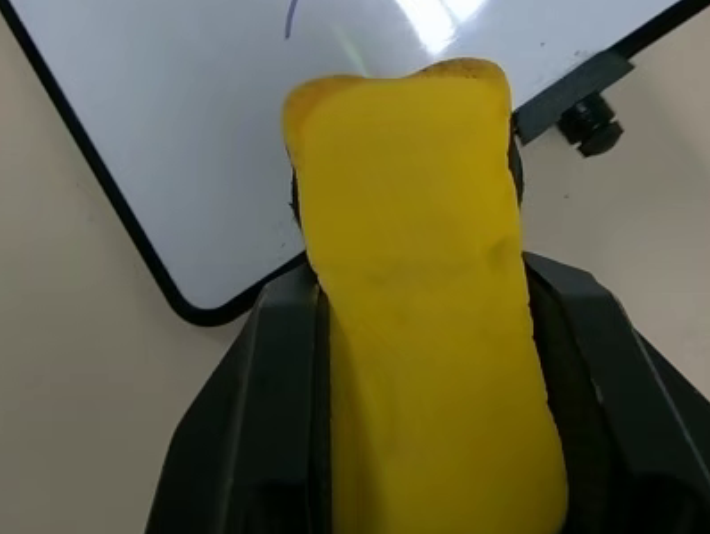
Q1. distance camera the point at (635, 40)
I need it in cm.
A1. around 18.1 centimeters

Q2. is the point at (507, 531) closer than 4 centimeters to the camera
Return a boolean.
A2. false

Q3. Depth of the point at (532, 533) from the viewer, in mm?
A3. around 71 millimeters

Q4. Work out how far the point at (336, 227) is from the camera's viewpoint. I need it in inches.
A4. around 3.3 inches

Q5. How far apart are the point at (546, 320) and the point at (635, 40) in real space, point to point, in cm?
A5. around 13.0 centimeters

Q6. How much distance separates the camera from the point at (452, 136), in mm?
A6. around 88 millimeters

